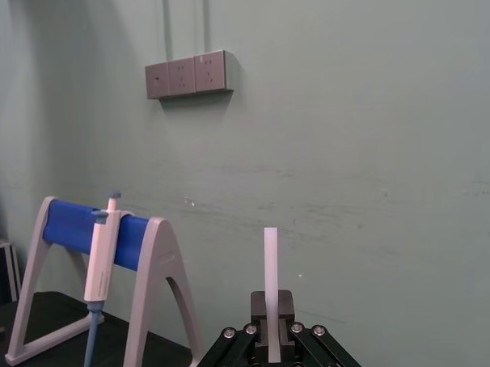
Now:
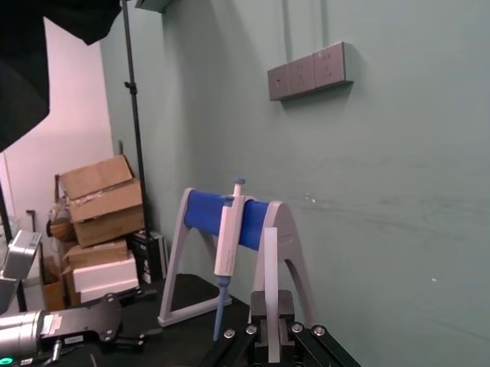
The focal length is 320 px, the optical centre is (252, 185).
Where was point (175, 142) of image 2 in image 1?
[28, 133]
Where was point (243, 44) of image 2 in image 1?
[117, 32]
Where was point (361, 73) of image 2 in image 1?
[241, 84]
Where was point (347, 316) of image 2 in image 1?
[225, 316]
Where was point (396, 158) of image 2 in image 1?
[271, 166]
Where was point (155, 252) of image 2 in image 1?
[0, 268]
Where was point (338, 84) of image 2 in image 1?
[219, 91]
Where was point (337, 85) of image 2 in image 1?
[218, 91]
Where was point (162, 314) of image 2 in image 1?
[13, 350]
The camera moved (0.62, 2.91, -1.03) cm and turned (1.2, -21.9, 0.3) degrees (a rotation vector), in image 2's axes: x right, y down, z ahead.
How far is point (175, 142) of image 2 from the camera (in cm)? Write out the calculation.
Same point in image 1: (28, 133)
Lens distortion: small
With the camera's turn undone = (28, 133) rotated by (-1.2, 21.9, -0.3) degrees = (178, 148)
Disparity in y = 148 - 142 = 6 px, too small to triangulate
Depth by eye ≈ 151.7 cm
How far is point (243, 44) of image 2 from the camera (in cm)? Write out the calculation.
Same point in image 1: (117, 32)
Lens distortion: small
With the camera's turn undone = (117, 32) rotated by (-1.2, 21.9, -0.3) degrees = (246, 52)
Disparity in y = 52 - 44 = 8 px, too small to triangulate
Depth by eye ≈ 102.1 cm
